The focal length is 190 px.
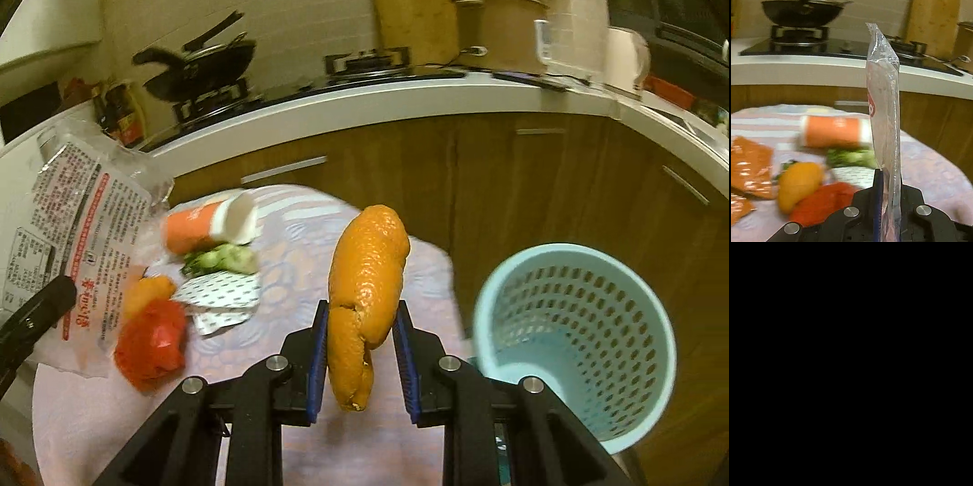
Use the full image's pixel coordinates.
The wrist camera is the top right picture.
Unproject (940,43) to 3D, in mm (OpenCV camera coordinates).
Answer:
(486, -450, 939)

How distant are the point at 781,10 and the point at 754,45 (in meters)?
0.17

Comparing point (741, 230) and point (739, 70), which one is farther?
point (739, 70)

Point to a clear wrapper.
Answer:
(885,120)

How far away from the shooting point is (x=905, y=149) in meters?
0.35

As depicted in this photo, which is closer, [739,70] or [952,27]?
[739,70]

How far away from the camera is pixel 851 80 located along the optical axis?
44.0 centimetres

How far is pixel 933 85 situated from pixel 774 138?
0.41 meters

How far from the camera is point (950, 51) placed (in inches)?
37.95

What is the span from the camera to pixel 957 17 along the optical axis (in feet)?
2.92

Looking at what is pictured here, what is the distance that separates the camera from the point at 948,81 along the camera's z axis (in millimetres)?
479

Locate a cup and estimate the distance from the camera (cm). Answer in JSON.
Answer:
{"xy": [834, 132], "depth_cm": 29.7}

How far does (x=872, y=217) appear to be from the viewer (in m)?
0.08

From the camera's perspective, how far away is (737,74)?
1.242ft

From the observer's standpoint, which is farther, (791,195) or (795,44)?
(795,44)

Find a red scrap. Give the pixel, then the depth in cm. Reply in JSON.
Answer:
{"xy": [823, 205], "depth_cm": 18.6}

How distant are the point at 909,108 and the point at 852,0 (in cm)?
67.5

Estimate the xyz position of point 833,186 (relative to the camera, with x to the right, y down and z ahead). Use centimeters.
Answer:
(-2.3, 7.4, 20.8)

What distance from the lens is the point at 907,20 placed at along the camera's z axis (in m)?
0.90

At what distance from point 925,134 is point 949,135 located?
4.12 inches
